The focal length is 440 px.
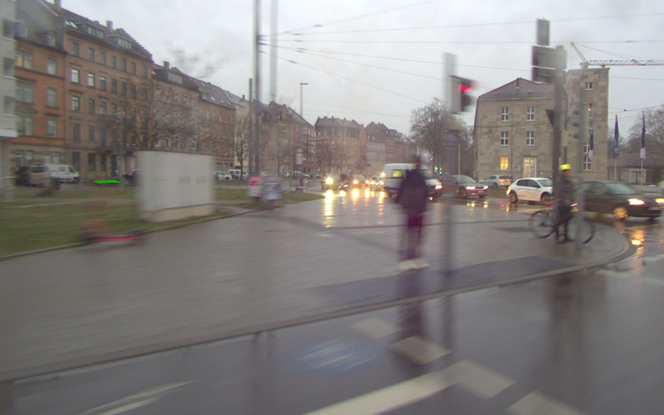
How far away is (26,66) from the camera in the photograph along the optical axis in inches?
2038

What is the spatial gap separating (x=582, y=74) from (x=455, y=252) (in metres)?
62.2

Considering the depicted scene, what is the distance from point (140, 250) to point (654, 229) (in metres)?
13.9

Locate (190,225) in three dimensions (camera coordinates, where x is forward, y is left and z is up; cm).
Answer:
(1132, 353, -43)

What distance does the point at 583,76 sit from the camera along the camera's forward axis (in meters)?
58.4

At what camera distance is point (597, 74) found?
190 feet

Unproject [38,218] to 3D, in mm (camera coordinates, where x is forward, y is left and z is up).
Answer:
(13063, 8323, -268)

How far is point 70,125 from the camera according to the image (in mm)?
57281

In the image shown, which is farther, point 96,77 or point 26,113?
point 96,77

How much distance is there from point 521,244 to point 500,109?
2341 inches

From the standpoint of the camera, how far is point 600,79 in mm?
57777

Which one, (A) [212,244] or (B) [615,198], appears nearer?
(A) [212,244]

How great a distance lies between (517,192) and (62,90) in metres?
55.4

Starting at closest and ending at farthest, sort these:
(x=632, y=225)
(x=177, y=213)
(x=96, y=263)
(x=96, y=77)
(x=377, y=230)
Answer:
(x=96, y=263)
(x=377, y=230)
(x=177, y=213)
(x=632, y=225)
(x=96, y=77)

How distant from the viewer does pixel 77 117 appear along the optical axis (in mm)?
58179

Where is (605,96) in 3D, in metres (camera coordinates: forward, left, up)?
(57.79, -37.42, 14.61)

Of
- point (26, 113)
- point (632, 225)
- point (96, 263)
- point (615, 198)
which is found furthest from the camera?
point (26, 113)

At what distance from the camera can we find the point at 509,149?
63.9 meters

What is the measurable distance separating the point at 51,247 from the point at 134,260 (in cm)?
193

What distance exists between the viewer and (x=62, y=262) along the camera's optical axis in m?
7.00

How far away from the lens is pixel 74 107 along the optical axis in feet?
191

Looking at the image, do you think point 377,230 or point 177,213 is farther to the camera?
point 177,213

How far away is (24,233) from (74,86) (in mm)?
56828
